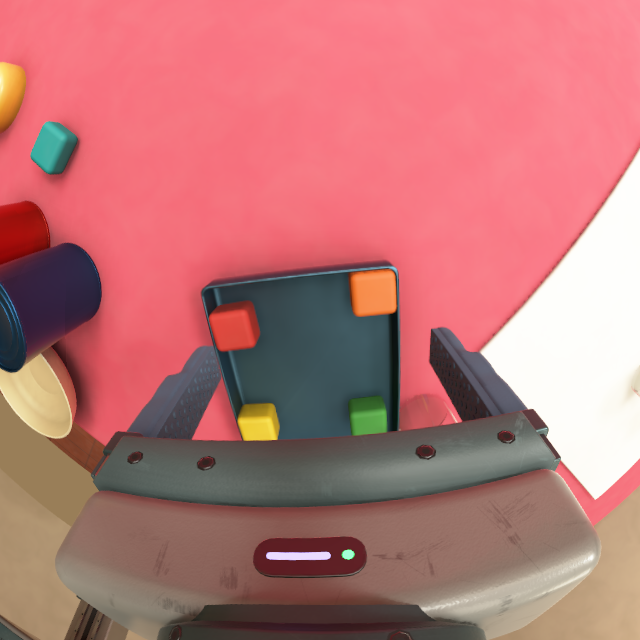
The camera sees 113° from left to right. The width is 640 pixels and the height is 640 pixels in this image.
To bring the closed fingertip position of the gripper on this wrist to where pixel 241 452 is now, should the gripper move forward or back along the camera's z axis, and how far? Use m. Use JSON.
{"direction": "back", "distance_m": 0.092}

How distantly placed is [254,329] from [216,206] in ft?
0.403

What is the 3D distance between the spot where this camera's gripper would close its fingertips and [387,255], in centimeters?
16.9

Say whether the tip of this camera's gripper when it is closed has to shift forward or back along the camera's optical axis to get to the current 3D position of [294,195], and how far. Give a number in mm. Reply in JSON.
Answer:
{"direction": "forward", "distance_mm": 116}

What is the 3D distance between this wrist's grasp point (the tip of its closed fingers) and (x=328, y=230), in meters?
0.163

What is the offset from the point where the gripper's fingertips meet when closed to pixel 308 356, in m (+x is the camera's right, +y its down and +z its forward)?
(-0.013, 0.021, 0.174)

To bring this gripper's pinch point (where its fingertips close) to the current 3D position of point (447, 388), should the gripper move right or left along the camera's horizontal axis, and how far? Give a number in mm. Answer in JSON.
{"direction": "right", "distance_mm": 55}

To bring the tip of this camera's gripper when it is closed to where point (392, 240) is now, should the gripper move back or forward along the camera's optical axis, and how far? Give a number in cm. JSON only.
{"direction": "forward", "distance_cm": 13.0}

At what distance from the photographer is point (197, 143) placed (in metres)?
0.259

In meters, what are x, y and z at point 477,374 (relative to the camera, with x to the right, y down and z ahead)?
(0.060, 0.021, 0.112)

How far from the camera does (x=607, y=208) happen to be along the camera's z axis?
0.258 metres

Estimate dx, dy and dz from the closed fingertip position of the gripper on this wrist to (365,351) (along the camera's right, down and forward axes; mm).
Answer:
(46, 15, 171)

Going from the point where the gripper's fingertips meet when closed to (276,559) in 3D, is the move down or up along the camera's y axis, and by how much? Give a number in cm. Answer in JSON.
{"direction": "down", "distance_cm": 2.2}

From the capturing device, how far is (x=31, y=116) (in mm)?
228

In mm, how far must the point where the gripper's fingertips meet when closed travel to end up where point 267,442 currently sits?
91

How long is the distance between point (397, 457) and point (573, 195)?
14.62 inches

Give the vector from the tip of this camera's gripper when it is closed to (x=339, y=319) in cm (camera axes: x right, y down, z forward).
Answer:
(1.8, -1.8, 15.8)

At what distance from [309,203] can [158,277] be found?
0.568 feet

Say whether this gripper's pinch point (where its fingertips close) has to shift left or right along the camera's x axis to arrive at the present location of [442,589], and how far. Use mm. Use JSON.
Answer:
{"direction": "right", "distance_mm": 18}

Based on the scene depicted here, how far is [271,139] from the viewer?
25.9cm
